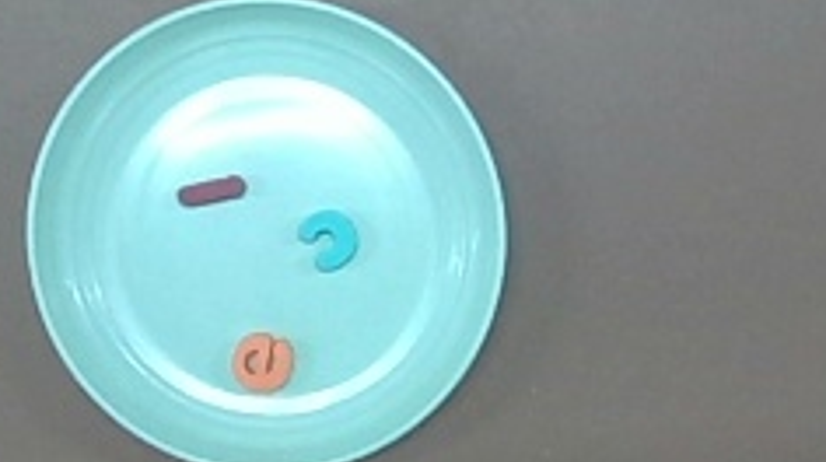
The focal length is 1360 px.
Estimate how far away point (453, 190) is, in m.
0.574
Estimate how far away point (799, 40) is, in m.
0.583
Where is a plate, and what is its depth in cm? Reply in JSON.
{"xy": [267, 201], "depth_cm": 58.0}
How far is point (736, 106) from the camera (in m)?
0.586
